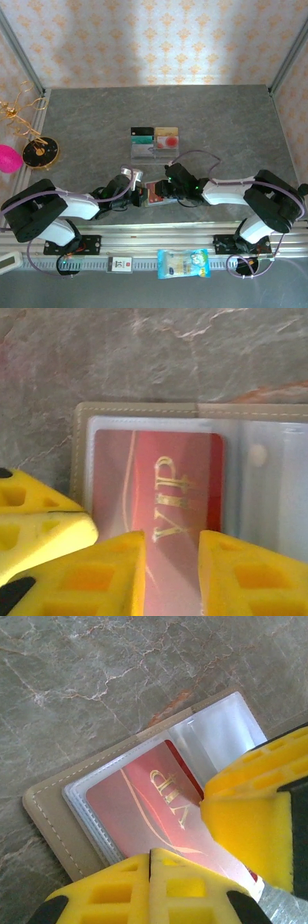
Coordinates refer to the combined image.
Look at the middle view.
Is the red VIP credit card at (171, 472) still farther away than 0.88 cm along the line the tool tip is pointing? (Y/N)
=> Y
